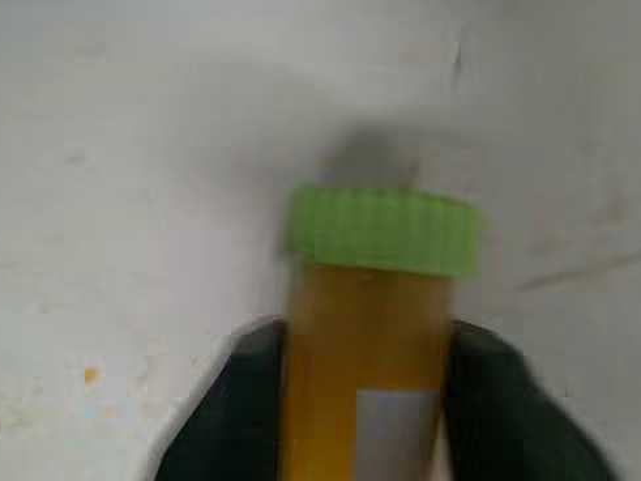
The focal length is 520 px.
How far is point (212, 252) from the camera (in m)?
0.11
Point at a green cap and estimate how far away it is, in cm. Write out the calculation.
Pixel: (394, 230)
Edge pixels: (381, 268), (389, 191)
Apparent span = √((389 - 381)² + (268 - 191)²) = 77 px
Actual span ≈ 1.1 cm
Depth = focal length · actual span / apparent span = 520 · 1.1 / 77 = 7.4 cm
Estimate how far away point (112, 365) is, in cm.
11.7
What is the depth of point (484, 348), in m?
0.08
